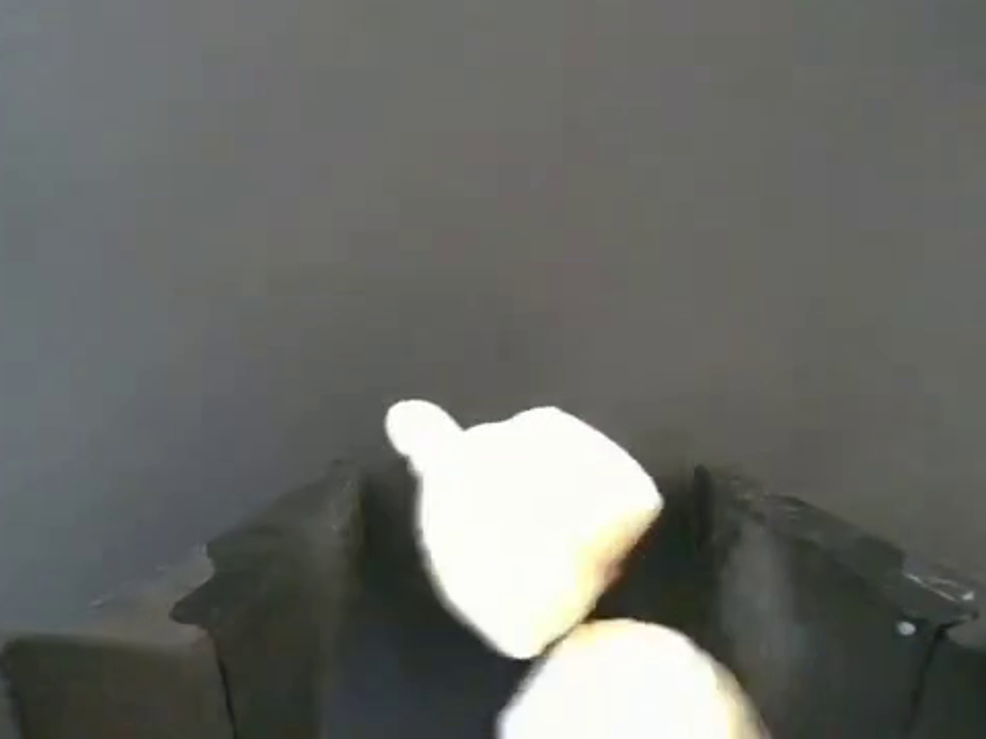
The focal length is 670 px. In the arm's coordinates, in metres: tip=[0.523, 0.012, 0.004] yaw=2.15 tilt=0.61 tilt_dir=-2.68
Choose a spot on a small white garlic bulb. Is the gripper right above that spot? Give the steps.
Small white garlic bulb: pixel (526, 522)
Where the gripper would land: (531, 492)
Gap right in the picture ≈ -0.004 m
Gap up in the picture ≈ -0.006 m
Picture right, in the arm's axes = (cos(yaw), sin(yaw)) = (cos(2.15), sin(2.15)) = (-0.547, 0.837)
Picture up, in the arm's axes = (-sin(yaw), cos(yaw)) = (-0.837, -0.547)
Move = gap right × picture right + gap up × picture up = -0.004 × (-0.547, 0.837) + (-0.006) × (-0.837, -0.547) = (0.007, 0.000) m
Goal = tip + move = (0.523, 0.012) + (0.007, 0.000) = (0.530, 0.012) m
Length of the move = √(0.007² + 0.000²) = 0.007 m
Lined up (within 0.02 m)? 0.007 < 0.02, so yes
